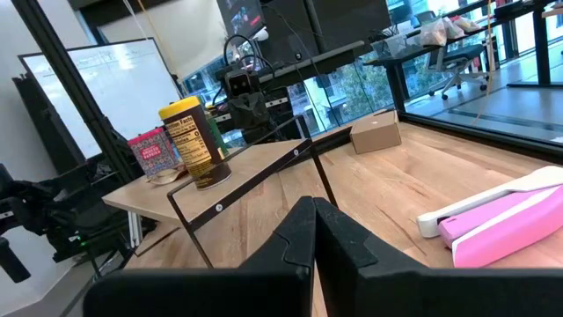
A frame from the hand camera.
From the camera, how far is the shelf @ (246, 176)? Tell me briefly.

33.3 centimetres from the camera.

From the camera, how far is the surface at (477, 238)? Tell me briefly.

28.0 centimetres from the camera.

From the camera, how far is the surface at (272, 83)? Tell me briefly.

109.4 centimetres from the camera.

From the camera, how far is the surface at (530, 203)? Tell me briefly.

28.6 centimetres from the camera.

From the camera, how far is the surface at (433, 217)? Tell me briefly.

33.2 centimetres from the camera.

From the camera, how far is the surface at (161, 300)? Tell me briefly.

3.5 centimetres from the camera.

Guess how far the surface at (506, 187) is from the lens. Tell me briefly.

Depth: 32.2 centimetres.

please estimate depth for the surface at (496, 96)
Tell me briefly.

I'd say 303.8 centimetres.

